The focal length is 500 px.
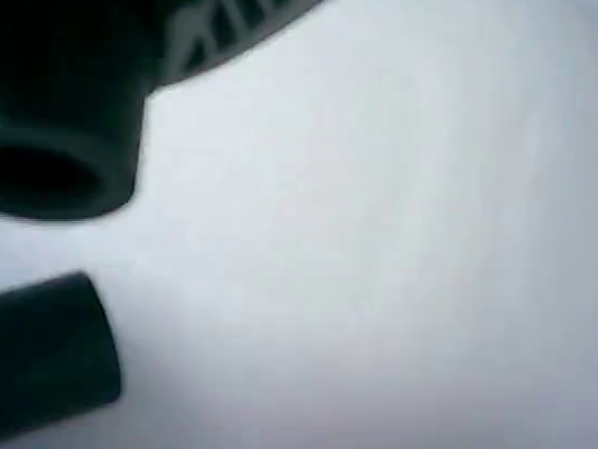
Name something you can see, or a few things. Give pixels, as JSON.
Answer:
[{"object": "black sleeve", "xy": [50, 157]}]

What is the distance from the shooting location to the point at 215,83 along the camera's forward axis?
0.173 metres

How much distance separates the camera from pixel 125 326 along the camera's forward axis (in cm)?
20.5

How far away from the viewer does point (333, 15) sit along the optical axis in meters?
0.166

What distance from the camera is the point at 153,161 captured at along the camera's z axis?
0.599 ft
